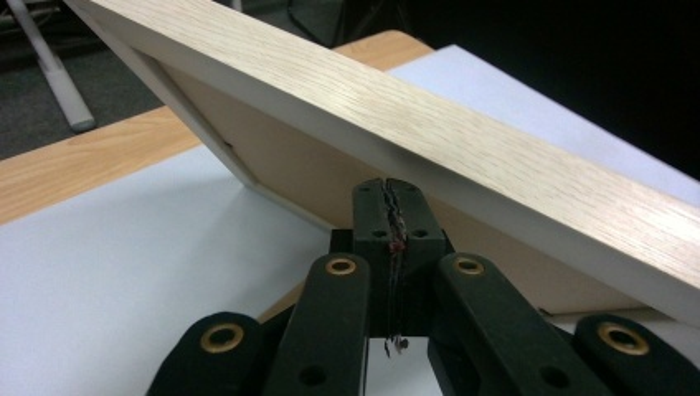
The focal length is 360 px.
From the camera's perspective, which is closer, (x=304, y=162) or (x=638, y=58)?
(x=304, y=162)

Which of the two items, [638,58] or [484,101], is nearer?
[484,101]

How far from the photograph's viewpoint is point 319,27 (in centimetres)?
183.6

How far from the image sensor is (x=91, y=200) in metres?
0.287

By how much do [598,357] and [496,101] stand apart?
44.3 cm

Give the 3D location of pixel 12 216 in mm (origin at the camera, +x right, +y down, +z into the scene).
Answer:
(-274, 15, 289)

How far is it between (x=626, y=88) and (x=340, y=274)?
1055 millimetres

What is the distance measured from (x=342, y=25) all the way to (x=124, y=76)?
90.2cm

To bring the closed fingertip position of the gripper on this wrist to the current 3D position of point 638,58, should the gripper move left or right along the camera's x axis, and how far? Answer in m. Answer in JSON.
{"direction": "right", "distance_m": 0.641}

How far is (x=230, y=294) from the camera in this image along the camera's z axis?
0.825 ft

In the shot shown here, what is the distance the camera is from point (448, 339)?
0.238ft

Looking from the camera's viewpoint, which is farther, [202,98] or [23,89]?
[23,89]

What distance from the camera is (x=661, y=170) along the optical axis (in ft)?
1.298

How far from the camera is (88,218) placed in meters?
0.276

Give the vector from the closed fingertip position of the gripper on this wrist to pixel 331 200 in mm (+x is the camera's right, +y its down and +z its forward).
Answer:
(-22, -6, 127)

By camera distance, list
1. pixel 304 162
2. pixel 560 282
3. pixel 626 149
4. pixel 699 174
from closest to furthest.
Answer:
pixel 560 282 → pixel 304 162 → pixel 626 149 → pixel 699 174

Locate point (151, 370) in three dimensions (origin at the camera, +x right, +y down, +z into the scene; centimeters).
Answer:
(-12.1, 10.4, 21.5)

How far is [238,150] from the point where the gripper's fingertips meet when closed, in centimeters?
17.3

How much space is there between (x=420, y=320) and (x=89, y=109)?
5.067ft

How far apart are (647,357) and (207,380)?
0.064m

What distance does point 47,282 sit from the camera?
24.1 centimetres

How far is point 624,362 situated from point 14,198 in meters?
0.408

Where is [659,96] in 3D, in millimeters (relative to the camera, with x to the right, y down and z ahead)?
(693, -228, 796)

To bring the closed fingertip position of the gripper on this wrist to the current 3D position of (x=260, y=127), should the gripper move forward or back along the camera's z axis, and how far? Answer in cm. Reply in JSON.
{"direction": "forward", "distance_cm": 8.1}

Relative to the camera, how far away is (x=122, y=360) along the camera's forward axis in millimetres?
217

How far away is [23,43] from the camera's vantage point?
1.429m

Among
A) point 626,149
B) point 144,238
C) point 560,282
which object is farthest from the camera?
point 626,149
